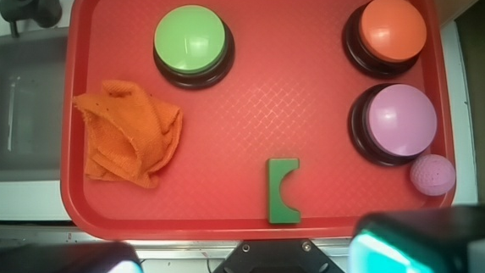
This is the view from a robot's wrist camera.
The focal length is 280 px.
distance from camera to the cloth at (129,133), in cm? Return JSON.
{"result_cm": 27.0}
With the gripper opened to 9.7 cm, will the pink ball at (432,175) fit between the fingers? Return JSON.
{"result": true}
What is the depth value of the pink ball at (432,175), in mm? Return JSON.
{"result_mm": 265}
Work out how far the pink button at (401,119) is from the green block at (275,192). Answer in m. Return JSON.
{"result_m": 0.140}
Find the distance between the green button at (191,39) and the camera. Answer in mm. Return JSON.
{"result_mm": 285}
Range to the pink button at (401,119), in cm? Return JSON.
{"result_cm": 26.2}
